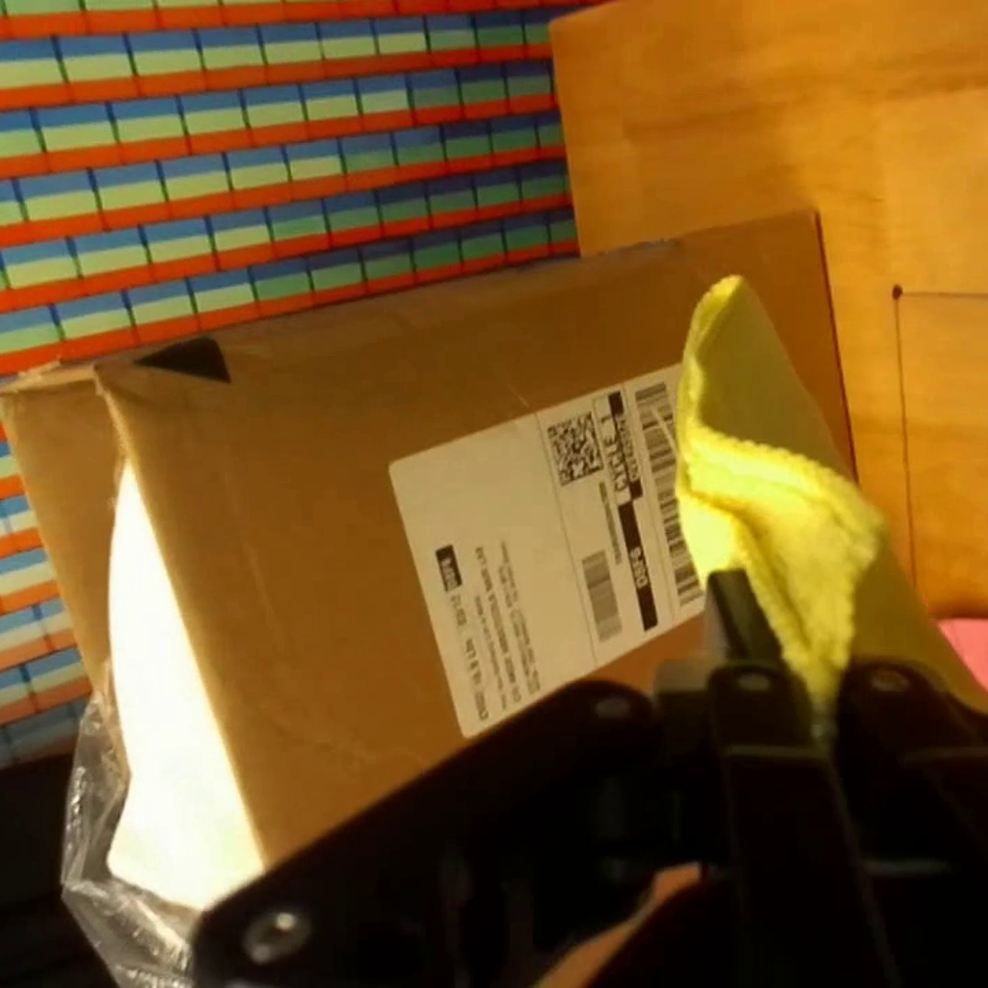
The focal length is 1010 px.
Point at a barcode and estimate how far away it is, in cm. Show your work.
Position in the image: (652, 395)
Endpoints: (650, 386), (687, 604)
Size in the image = √((687 - 650)² + (604 - 386)²) = 221 px
Physical size ≈ 9.0 cm
Distance = focal length × physical size / size in the image = 1010 × 9.0 / 221 = 41.1 cm
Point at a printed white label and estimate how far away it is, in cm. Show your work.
Position in the image: (537, 502)
Endpoints: (525, 415), (607, 661)
Size in the image = √((607 - 525)² + (661 - 415)²) = 259 px
Physical size ≈ 10.1 cm
Distance = focal length × physical size / size in the image = 1010 × 10.1 / 259 = 39.4 cm
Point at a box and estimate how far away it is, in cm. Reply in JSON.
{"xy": [262, 423], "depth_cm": 30.6}
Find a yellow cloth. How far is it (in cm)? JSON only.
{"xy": [780, 519], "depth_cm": 15.8}
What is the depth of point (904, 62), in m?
0.400
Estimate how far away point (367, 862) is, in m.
0.093
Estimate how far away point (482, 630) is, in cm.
35.4
